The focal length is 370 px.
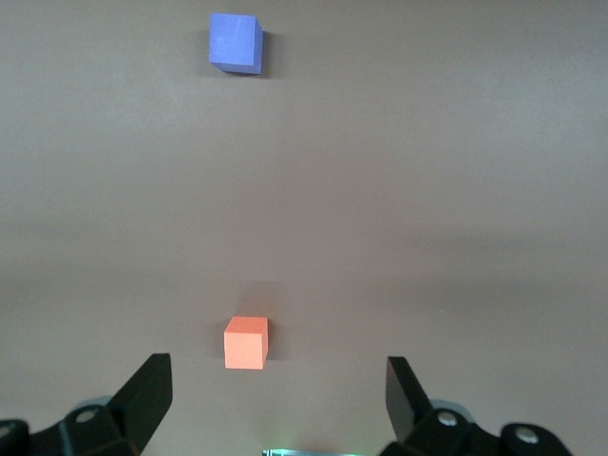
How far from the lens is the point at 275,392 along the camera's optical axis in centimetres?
66.0

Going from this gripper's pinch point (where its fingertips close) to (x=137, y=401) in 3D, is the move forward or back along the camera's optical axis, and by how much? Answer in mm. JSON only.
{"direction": "back", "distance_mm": 45}

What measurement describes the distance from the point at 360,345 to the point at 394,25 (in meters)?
0.505

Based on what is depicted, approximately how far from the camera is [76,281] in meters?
0.626

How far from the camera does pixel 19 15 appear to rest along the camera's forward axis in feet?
1.755

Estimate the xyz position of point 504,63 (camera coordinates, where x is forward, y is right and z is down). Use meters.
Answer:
(0.525, 0.286, -0.240)

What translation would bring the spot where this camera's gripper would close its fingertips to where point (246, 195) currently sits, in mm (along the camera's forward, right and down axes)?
(418, -84, -114)

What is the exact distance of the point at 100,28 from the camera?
534 mm

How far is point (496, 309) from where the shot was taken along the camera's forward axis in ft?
1.997

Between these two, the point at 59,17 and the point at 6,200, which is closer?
the point at 59,17

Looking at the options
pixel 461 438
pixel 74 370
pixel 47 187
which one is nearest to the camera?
pixel 461 438

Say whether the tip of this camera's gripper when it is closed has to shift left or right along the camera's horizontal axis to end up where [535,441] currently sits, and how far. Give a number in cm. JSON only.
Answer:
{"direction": "right", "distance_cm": 6.9}

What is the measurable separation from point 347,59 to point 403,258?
0.317m

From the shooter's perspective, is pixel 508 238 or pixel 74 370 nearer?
pixel 508 238

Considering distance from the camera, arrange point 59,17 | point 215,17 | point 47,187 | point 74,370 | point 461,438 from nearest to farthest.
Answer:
1. point 461,438
2. point 215,17
3. point 59,17
4. point 47,187
5. point 74,370

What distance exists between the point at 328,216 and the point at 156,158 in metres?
0.285

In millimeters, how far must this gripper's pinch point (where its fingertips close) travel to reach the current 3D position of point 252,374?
536

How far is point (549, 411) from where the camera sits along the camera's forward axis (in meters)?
0.647

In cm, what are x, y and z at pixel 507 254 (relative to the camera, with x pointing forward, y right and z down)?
(58.7, 32.4, 4.0)

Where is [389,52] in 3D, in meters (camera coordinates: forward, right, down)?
(0.528, 0.121, -0.255)

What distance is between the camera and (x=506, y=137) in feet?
1.797

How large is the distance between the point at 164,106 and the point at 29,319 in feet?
1.478

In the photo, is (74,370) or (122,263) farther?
(74,370)

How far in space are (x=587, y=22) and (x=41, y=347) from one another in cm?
101.4

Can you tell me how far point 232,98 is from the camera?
550 millimetres

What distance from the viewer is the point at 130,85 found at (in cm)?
55.1

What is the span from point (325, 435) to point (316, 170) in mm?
486
